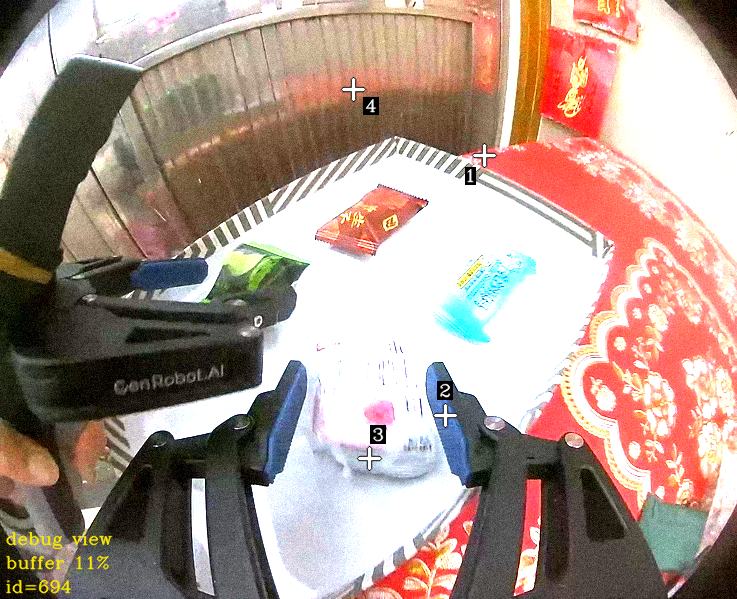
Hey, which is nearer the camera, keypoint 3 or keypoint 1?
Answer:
keypoint 3
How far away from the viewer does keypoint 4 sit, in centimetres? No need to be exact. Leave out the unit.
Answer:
37
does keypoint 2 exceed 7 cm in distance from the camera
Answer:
Yes
